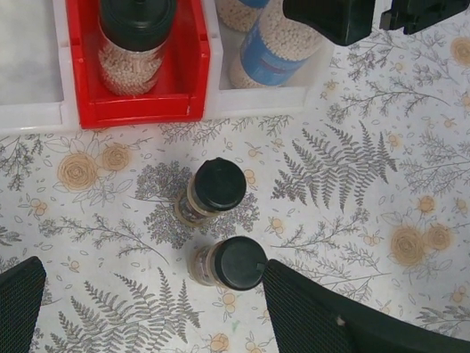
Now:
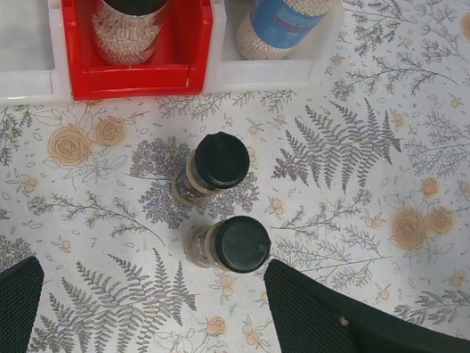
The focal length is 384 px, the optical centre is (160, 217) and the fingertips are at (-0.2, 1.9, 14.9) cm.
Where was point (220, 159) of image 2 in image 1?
[218, 183]
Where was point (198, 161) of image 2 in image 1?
[198, 185]
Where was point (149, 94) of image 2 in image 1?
[152, 121]
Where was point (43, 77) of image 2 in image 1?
[53, 109]
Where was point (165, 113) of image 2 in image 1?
[167, 139]
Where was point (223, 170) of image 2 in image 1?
[222, 194]
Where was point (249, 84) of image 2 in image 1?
[247, 110]
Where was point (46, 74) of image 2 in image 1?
[56, 106]
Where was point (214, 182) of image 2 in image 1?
[213, 205]
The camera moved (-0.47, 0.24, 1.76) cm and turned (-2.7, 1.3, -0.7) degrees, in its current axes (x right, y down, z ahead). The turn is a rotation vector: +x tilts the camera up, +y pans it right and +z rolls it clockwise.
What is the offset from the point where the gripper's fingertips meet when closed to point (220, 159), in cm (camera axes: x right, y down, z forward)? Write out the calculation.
In image 1: (218, 183)
Lens distortion: small
With the camera's turn undone = (218, 183) rotated by (2.7, -1.3, 0.7) degrees = (210, 165)
Disparity in x = 210 - 220 = -10 px
Pixels from centre = 210 - 160 = 50 px
Depth = (focal length · move right - pixels from centre · move ahead) / disparity = (384 · (-0.47) - 50 · 1.76) / (-10) = (-180.48 - 88) / (-10) = -268.48 / (-10) = 26.8 cm
Right of the camera = (x - centre x) · depth / focal length = (220 - 160) · 26.8 / 384 = 4.2 cm
Down from the camera = (y - centre y) · depth / focal length = (159 - 217) · 26.8 / 384 = -4.0 cm
Offset = (right, down, depth) - fingertips = (4.2, -4.0, 26.8) - (-0.2, 1.9, 14.9) = (4.4, -5.9, 11.9) cm
Between the fingers? no
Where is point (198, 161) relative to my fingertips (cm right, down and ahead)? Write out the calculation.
In image 1: (198, 185)
Lens distortion: small
With the camera's turn undone = (198, 185) rotated by (2.7, -1.3, 0.7) degrees = (190, 167)
Disparity in x = 190 - 198 = -8 px, too small to triangulate
Estimated depth ≈ 27.3 cm
Right of the camera = (x - centre x) · depth / focal length = (198 - 160) · 27.3 / 384 = 2.7 cm
Down from the camera = (y - centre y) · depth / focal length = (161 - 217) · 27.3 / 384 = -4.0 cm
Offset = (right, down, depth) - fingertips = (2.7, -4.0, 27.3) - (-0.2, 1.9, 14.9) = (2.9, -5.9, 12.4) cm
Between the fingers? no
